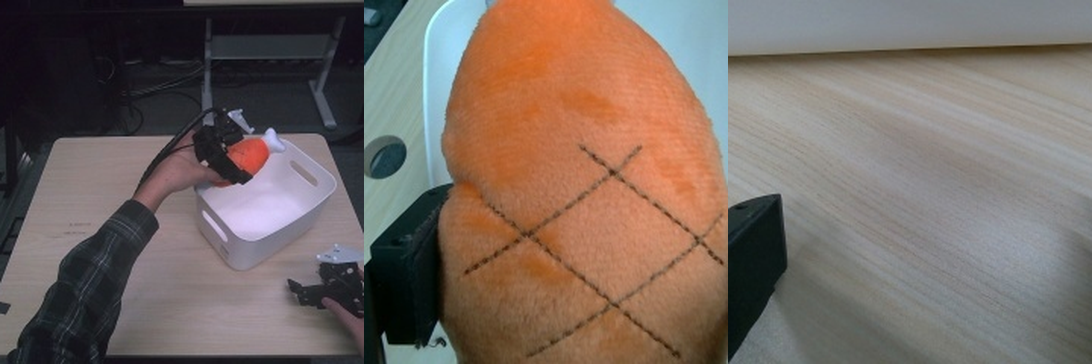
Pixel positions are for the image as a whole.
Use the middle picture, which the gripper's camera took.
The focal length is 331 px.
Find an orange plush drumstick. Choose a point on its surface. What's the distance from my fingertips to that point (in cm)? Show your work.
Where the fingertips would meet: at (580, 203), depth ~ 11.4 cm
Orange plush drumstick: at (587, 198), depth ~ 6.2 cm
Ahead = object depth - fingertip depth = 6.2 - 11.4 = -5.2 cm
Right of the fingertips ~ -0.3 cm
Down from the fingertips ~ -0.4 cm
Distance = sqrt(ahead**2 + right**2 + down**2) = sqrt((-5.2)**2 + (-0.3)**2 + (-0.4)**2) = 5.2 cm
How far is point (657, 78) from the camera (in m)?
0.068
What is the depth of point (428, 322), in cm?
7.3
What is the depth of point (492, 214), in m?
0.065
